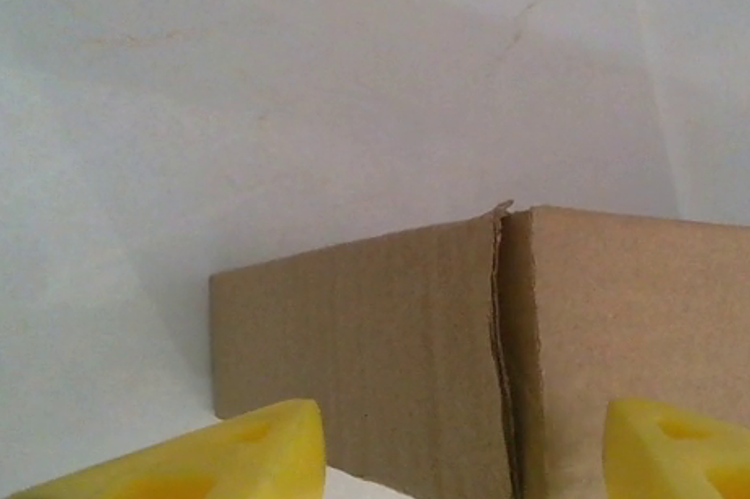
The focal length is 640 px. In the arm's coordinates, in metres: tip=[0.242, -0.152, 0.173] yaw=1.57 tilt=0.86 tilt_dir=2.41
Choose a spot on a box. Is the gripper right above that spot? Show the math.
Box: pixel (464, 351)
Spot straight below the gripper: (182, 352)
Error right in the image: about 0.009 m
Error up in the image: about 0.010 m
Image right, in the arm's axes = (cos(yaw), sin(yaw)) = (cos(1.57), sin(1.57)) = (0.001, 1.000)
Image up, in the arm's axes = (-sin(yaw), cos(yaw)) = (-1.000, 0.001)
Move = error right * image right + error up * image up = 0.009 * (0.001, 1.000) + 0.010 * (-1.000, 0.001) = (-0.010, 0.009) m
Target = tip + move = (0.242, -0.152) + (-0.010, 0.009) = (0.232, -0.143) m
Length of the move = sqrt((-0.010)^2 + 0.009^2) = 0.013 m
Lined up (within 0.02 m)? 0.013 < 0.02, so yes
